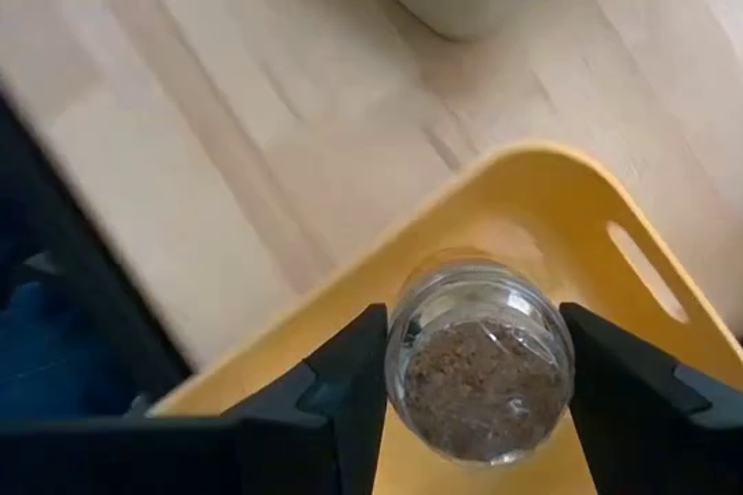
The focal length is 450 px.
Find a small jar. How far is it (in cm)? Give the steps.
Position in the image: (478, 356)
Edge pixels: (395, 311), (560, 415)
Size in pixels = √((560 - 395)² + (415 - 311)²) = 195 px
Real size ≈ 3.8 cm
Depth = focal length × real size / size in pixels = 450 × 3.8 / 195 = 8.8 cm
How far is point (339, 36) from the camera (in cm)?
23.1
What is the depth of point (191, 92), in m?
0.233
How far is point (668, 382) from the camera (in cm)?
6.6
